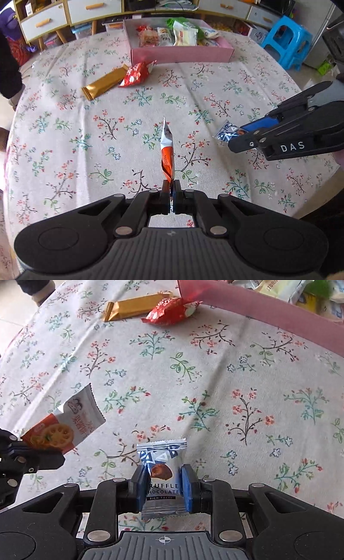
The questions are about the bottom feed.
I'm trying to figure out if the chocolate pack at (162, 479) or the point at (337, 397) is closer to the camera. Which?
The chocolate pack at (162, 479)
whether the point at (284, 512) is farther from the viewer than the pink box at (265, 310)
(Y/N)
N
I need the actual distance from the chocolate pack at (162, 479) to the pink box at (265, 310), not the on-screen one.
9.5 in
